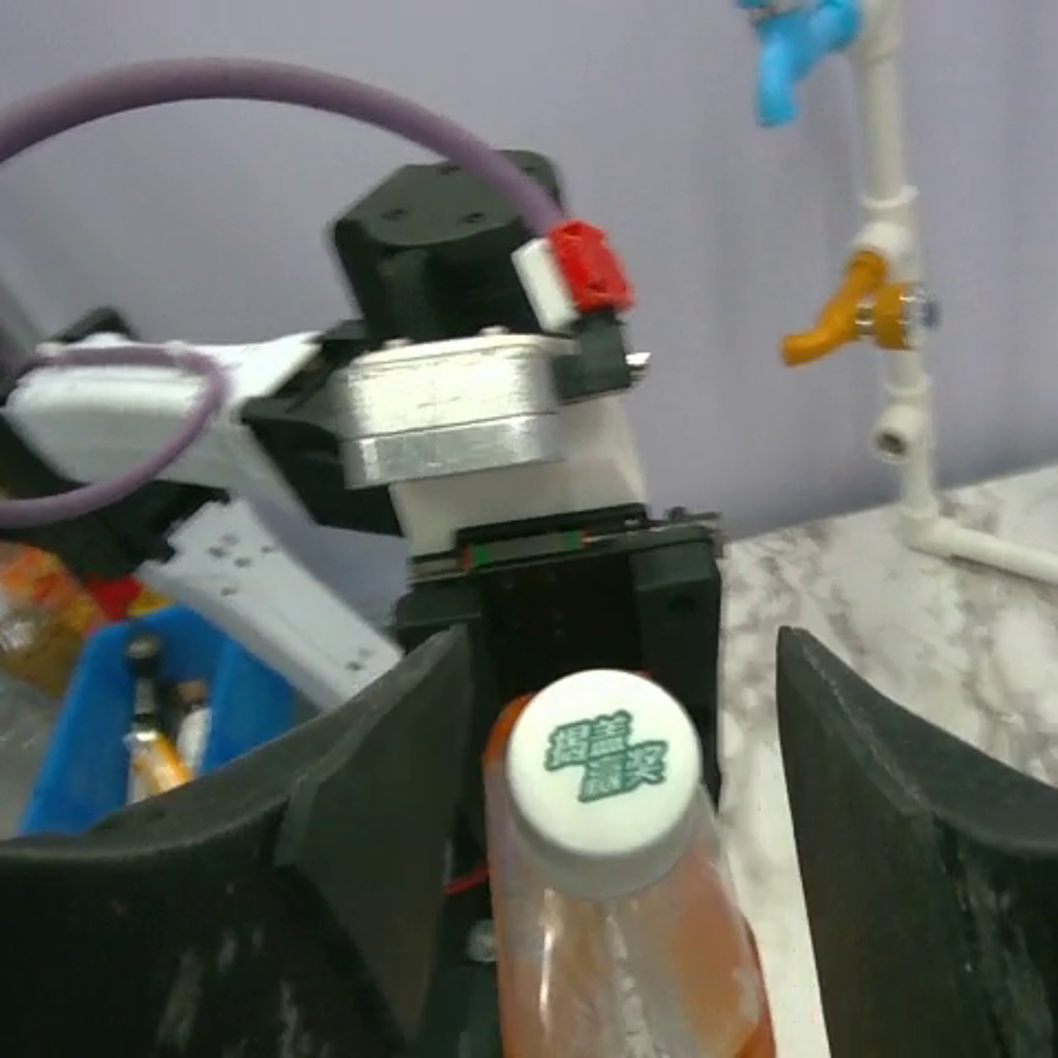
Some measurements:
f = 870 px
> What width must the gripper clear to close on the white cap @ 605,748, in inches? Tell me briefly.
A grasp on the white cap @ 605,748 requires a jaw opening of about 1.1 inches.
> What depth does the camera see the white cap @ 605,748 at, in inches? Tell me briefly.
The range from the camera to the white cap @ 605,748 is 5.3 inches.
